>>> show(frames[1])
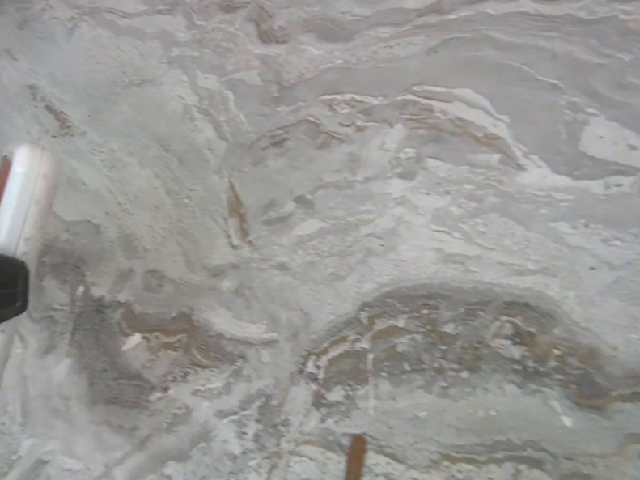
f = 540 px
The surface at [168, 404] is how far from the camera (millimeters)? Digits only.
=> 269
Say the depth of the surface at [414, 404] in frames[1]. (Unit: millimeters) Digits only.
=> 242
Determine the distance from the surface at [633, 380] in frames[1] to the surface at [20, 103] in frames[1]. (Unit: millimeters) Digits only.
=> 502
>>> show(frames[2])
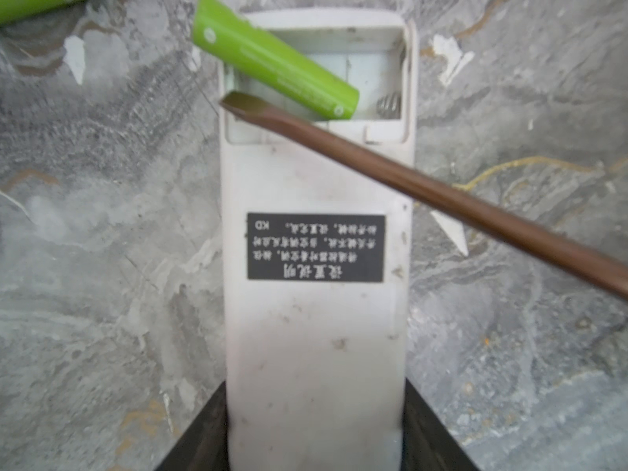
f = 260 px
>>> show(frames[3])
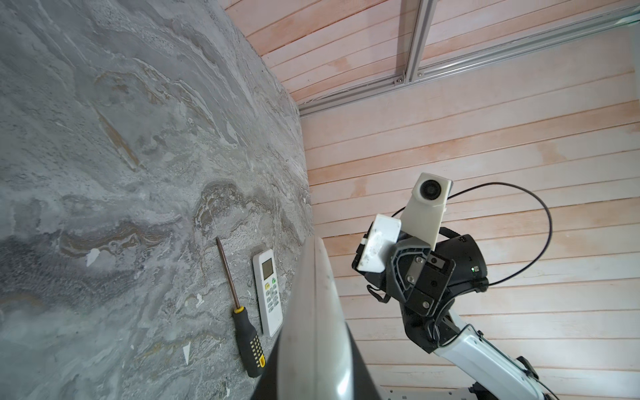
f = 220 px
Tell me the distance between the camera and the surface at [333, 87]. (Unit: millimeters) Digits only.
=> 755
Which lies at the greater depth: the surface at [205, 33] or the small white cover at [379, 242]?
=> surface at [205, 33]
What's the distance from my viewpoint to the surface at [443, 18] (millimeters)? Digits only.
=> 551
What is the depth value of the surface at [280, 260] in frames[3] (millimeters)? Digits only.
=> 480
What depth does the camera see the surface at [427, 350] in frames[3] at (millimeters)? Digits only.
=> 338
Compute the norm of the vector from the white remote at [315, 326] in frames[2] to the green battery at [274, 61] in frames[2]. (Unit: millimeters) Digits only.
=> 65
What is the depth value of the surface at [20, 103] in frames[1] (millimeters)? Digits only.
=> 479
